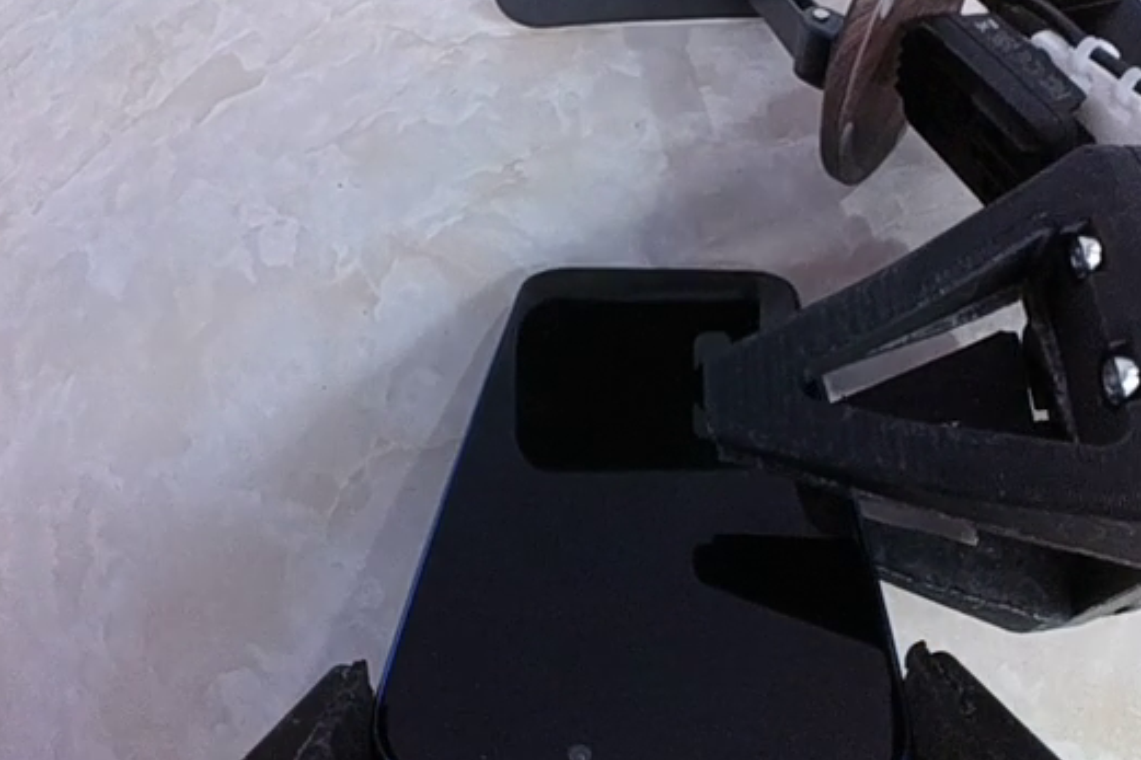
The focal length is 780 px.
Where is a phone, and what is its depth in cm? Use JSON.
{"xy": [644, 638], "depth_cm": 9.8}
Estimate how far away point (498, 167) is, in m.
0.230
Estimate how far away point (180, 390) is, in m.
0.198
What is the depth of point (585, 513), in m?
0.116
